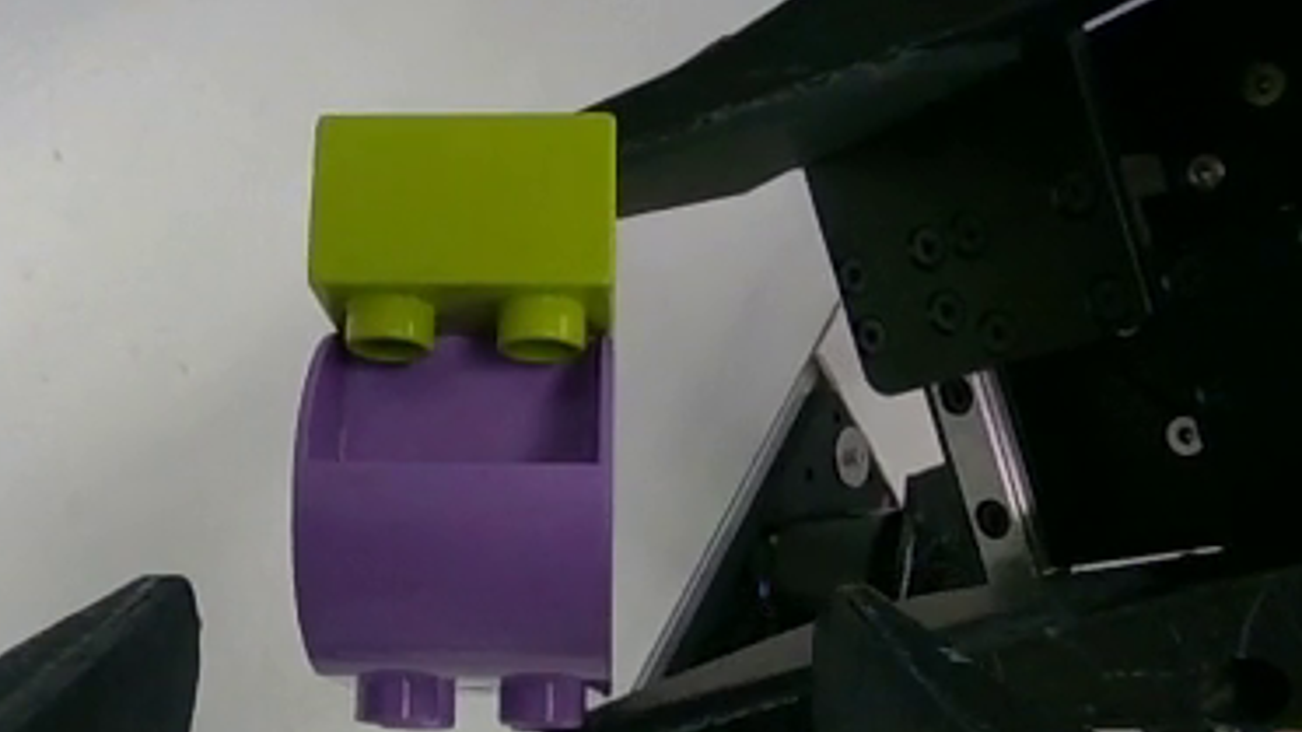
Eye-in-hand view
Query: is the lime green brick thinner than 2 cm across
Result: no
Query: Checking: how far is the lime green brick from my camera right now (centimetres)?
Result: 13.7 cm
